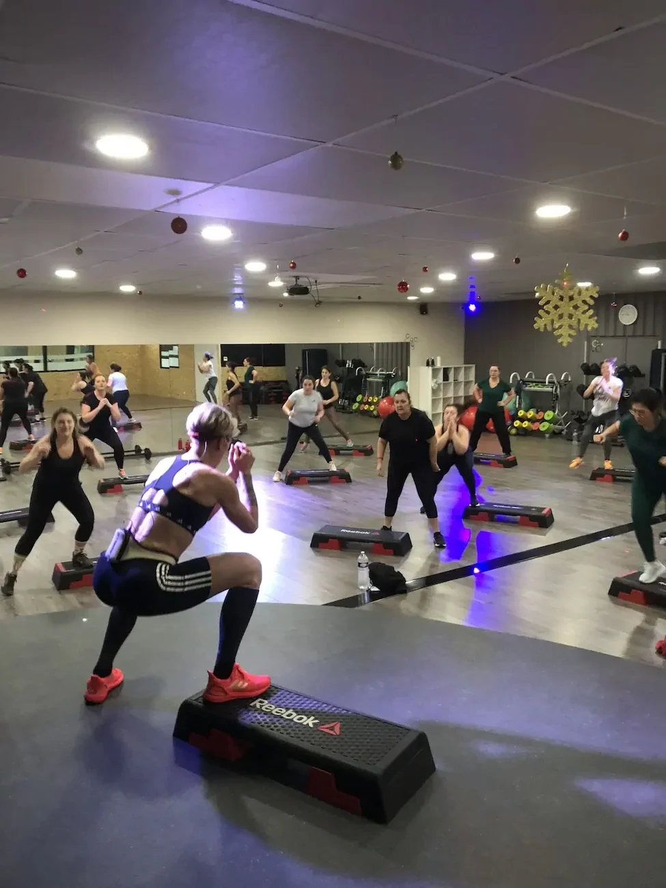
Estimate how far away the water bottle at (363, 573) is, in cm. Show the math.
Opposite edges: (362, 551), (364, 591)
Real size ≈ 27.6 cm
Size in pixels = √((364 - 362)² + (591 - 551)²) = 40 px
Focal length ≈ 680 px
Depth = focal length · real size / size in pixels = 680 · 27.6 / 40 = 469.2 cm
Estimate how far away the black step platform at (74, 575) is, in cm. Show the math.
Opposite edges: (51, 576), (92, 576)
Real size ≈ 27.7 cm
Size in pixels = 92 - 51 = 41 px
Depth = focal length · real size / size in pixels = 680 · 27.7 / 41 = 459.4 cm
